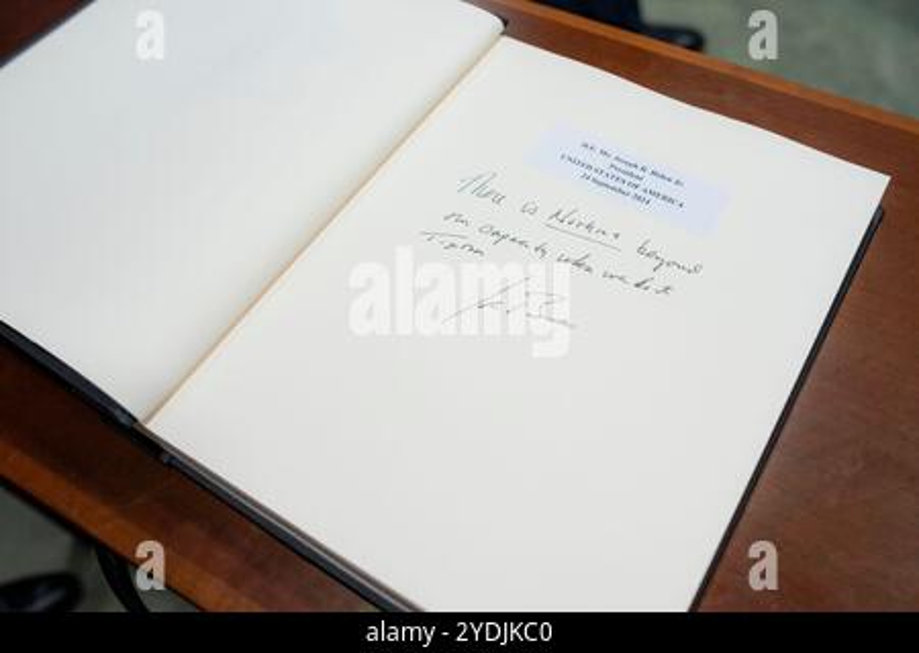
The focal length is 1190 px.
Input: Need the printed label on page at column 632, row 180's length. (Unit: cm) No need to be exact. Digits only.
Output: 10
